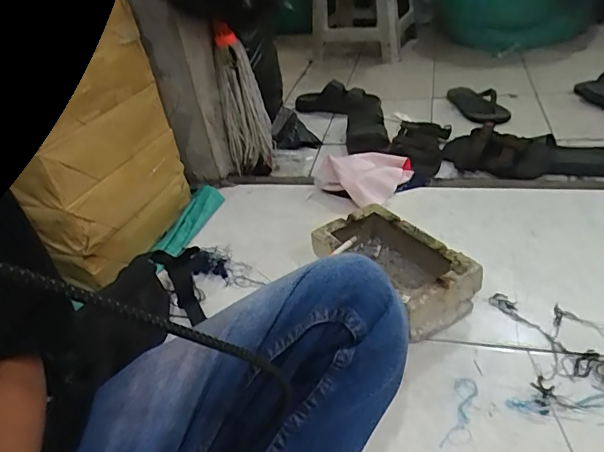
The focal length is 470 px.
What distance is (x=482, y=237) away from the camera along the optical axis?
0.780m

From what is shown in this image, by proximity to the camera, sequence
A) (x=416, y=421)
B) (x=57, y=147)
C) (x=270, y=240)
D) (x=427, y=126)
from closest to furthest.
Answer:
(x=416, y=421) < (x=57, y=147) < (x=270, y=240) < (x=427, y=126)

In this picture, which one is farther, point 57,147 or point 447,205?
point 447,205

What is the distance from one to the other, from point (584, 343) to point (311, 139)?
878mm

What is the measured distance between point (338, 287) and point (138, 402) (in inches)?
7.16

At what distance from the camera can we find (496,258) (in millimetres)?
742

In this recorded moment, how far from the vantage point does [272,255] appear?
2.607 feet

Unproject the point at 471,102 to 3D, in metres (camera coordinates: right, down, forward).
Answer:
(0.541, -0.394, 1.512)

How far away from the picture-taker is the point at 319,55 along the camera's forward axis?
6.044ft

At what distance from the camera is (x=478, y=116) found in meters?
1.317

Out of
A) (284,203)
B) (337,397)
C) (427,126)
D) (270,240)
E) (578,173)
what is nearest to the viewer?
(337,397)

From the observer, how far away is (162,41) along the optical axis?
0.873m

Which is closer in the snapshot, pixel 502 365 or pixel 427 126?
pixel 502 365

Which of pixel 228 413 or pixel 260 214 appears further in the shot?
pixel 260 214

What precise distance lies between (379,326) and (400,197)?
0.563 meters

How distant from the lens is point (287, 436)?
341mm

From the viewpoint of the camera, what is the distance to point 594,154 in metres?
1.097

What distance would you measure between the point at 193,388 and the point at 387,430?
0.265m

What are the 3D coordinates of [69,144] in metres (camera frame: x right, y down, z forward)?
(-0.328, -0.115, 0.669)

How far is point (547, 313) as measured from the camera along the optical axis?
24.56 inches

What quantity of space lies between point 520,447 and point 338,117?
102.0 cm

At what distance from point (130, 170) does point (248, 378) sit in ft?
1.727

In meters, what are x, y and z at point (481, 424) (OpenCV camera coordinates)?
(0.198, 0.219, 0.522)
